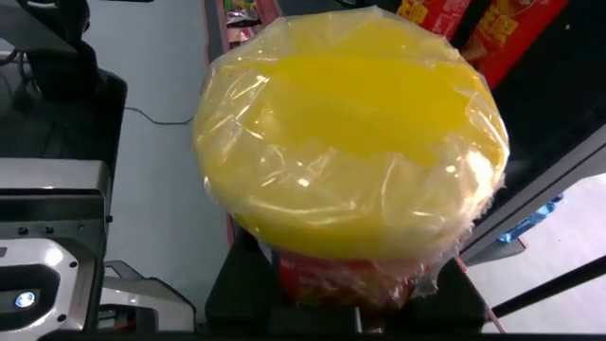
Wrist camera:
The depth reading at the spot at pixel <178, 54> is 1.86 m.
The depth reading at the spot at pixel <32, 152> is 0.42 m.
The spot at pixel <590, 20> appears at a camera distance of 0.35 m.
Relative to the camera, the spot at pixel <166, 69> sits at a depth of 1.77 m.
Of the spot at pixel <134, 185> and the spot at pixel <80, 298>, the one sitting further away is the spot at pixel <134, 185>.
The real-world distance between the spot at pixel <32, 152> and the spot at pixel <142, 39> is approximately 1.81 m.
